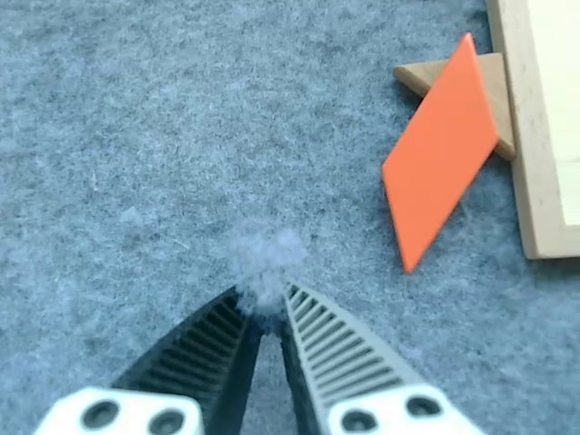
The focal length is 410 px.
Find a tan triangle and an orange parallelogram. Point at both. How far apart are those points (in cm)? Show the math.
Tan triangle: pixel (418, 76), depth ~ 12.7 cm
Orange parallelogram: pixel (449, 138), depth ~ 11.5 cm
Difference in the image plane ~ 2.2 cm
Depth difference = 12.7 - 11.5 = 1.2 cm
Distance = sqrt(difference in the image plane**2 + depth difference**2) = sqrt(2.2**2 + 1.2**2) = 2.5 cm
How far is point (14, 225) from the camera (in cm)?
13.8
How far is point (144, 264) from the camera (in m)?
0.133
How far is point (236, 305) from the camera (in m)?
0.113
